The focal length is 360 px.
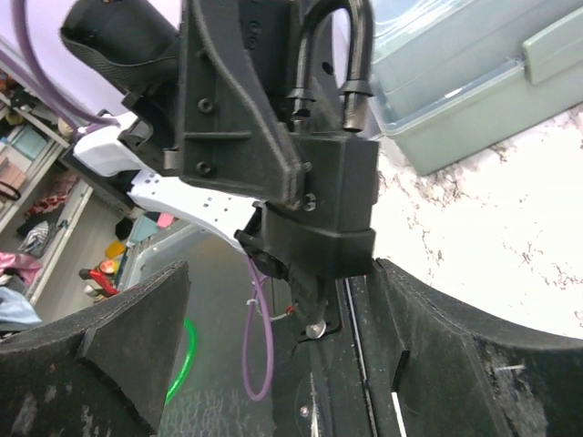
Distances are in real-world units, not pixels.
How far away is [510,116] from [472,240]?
0.17 metres

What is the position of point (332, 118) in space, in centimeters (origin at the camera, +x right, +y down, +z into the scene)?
(1.6, -4.4, 15.2)

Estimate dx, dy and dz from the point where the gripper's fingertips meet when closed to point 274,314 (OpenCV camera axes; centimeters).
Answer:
(-2.4, 12.1, 38.9)

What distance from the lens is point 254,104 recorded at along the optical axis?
136 millimetres

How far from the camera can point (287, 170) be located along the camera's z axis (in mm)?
120

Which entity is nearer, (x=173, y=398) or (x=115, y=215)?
(x=173, y=398)

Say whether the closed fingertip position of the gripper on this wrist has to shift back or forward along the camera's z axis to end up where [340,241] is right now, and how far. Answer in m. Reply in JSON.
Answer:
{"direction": "back", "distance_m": 0.032}

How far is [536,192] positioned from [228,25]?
41.2 cm

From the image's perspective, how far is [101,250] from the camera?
270.7 centimetres

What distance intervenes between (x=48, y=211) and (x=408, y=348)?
9.415 feet

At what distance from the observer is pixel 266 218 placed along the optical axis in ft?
0.51

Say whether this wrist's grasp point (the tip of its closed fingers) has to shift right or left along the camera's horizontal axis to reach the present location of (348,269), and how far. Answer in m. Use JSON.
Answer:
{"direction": "right", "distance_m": 0.024}

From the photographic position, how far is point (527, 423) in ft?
0.18

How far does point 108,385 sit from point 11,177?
2408mm

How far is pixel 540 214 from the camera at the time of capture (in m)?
0.40

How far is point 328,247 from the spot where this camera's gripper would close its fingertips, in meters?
0.04

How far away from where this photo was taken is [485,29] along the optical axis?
38.0cm

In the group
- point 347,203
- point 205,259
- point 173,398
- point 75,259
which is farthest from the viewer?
point 75,259

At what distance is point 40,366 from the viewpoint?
2.40 inches

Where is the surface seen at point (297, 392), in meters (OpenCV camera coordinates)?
(0.004, 0.213, 0.439)

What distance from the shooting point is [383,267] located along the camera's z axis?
0.420ft

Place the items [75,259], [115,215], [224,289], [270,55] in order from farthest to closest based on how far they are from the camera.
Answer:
[115,215] > [75,259] > [224,289] > [270,55]

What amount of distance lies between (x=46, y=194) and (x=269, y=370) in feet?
9.03

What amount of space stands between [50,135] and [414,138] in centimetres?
246.5

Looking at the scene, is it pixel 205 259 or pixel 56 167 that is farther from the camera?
pixel 56 167

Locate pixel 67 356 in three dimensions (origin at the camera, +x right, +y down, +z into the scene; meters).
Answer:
(-0.044, 0.026, 0.068)

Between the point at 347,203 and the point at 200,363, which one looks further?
the point at 200,363
